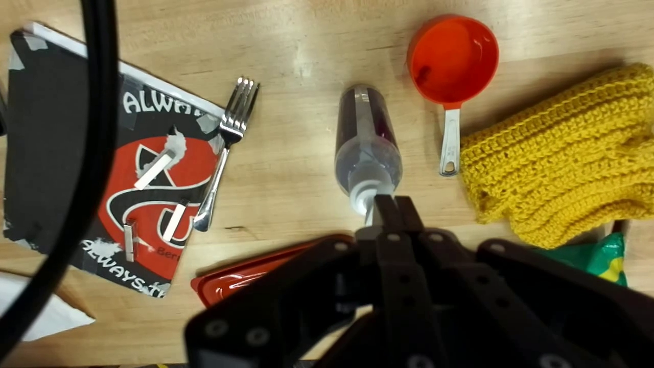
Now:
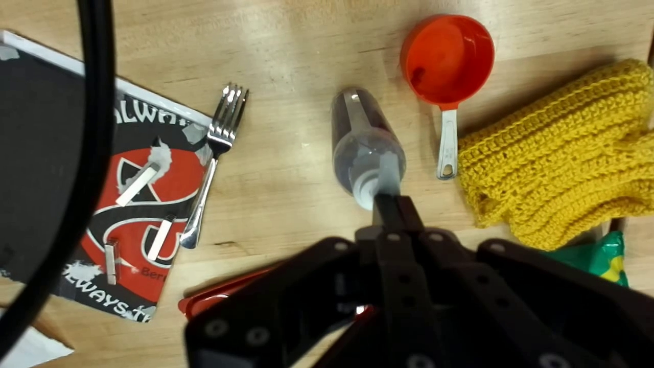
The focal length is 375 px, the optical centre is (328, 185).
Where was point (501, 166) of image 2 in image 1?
[502, 166]
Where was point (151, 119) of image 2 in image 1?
[168, 109]
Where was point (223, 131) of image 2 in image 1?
[234, 122]
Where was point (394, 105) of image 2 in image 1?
[400, 101]
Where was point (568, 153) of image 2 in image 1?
[569, 155]
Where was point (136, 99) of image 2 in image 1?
[153, 89]
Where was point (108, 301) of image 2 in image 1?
[126, 277]
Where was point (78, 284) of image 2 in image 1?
[100, 259]
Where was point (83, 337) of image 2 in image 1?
[103, 308]
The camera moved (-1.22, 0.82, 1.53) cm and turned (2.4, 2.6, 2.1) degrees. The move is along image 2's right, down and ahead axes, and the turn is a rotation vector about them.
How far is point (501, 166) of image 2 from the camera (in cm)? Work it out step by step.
Same point in image 1: (502, 166)
Lens distortion: small
Without the rotation = (502, 166) rotated by (-2.4, -2.6, -2.1) degrees = (481, 176)
Disparity in x = 481 - 501 = -20 px
Pixels from centre = 481 - 328 = 153 px
Depth = (focal length · move right - pixels from centre · move ahead) / disparity = (375 · (-1.22) - 153 · 1.53) / (-20) = (-457.5 - 234.09) / (-20) = -691.59 / (-20) = 34.6 cm
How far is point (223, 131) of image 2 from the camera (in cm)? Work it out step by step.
Same point in image 1: (234, 122)
Lens distortion: small
Without the rotation = (234, 122) rotated by (-2.4, -2.6, -2.1) degrees = (214, 141)
Disparity in y = 141 - 131 = 10 px
Pixels from centre = 141 - 185 = -44 px
Depth = (focal length · move down - pixels from centre · move ahead) / disparity = (375 · 0.82 - (-44) · 1.53) / 10 = (307.5 - (-67.32)) / 10 = 374.82 / 10 = 37.5 cm
